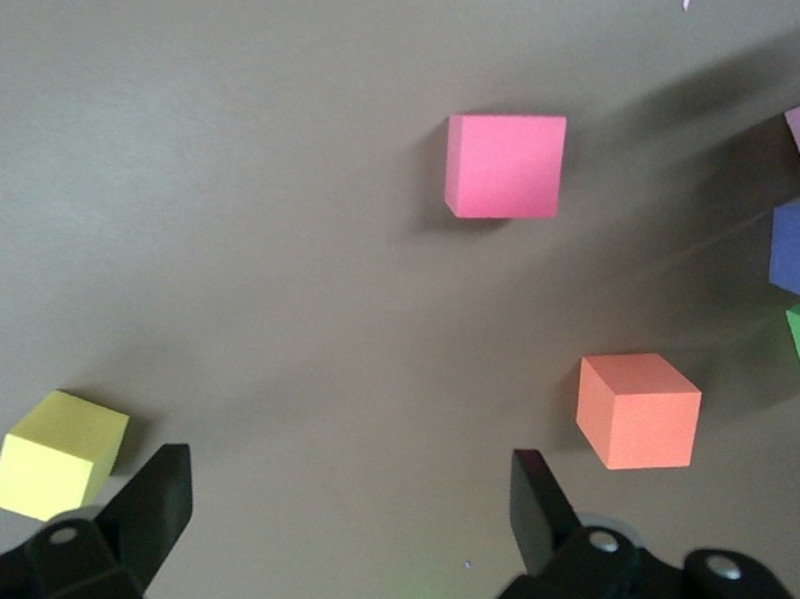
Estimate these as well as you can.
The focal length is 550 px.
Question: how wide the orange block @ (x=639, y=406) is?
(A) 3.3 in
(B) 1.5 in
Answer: (A) 3.3 in

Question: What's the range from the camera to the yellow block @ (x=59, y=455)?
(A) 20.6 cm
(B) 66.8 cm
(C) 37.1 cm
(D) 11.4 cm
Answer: (C) 37.1 cm

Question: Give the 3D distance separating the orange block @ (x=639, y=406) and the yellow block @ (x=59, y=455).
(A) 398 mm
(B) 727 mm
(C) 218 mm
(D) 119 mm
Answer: (A) 398 mm

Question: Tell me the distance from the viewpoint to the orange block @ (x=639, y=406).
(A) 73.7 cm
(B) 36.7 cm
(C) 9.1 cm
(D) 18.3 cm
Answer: (B) 36.7 cm

